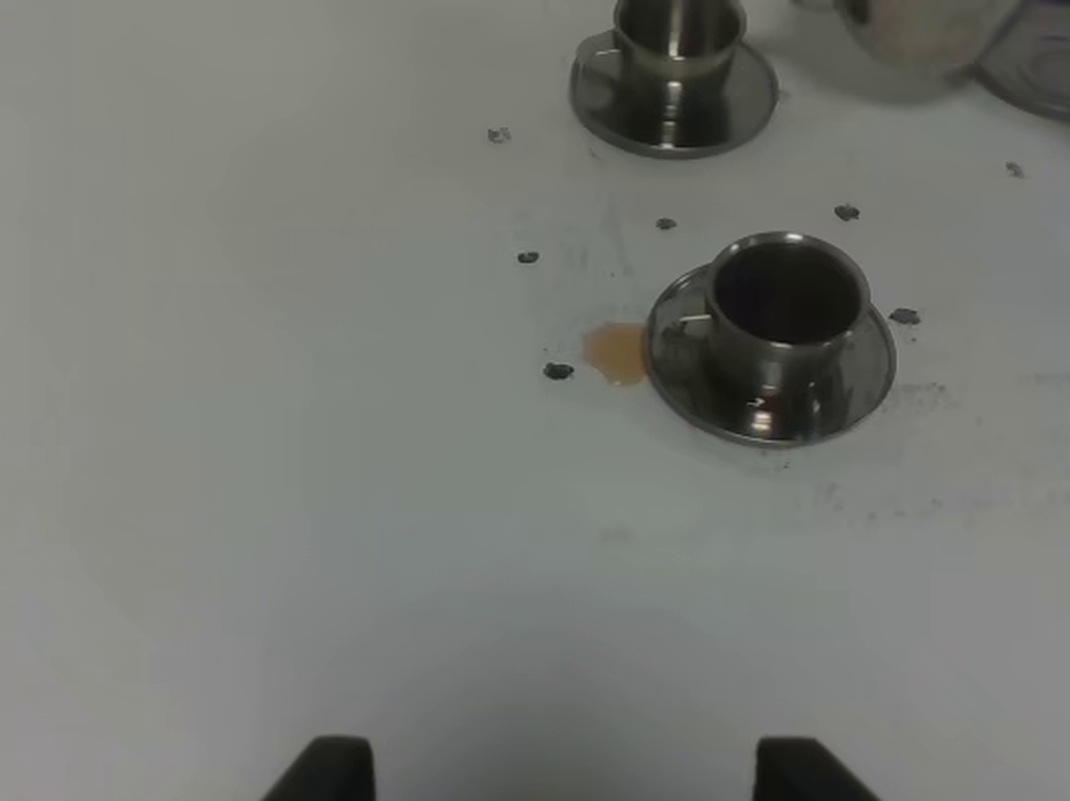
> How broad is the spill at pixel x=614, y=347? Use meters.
0.022
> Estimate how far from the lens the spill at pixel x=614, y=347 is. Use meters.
0.462
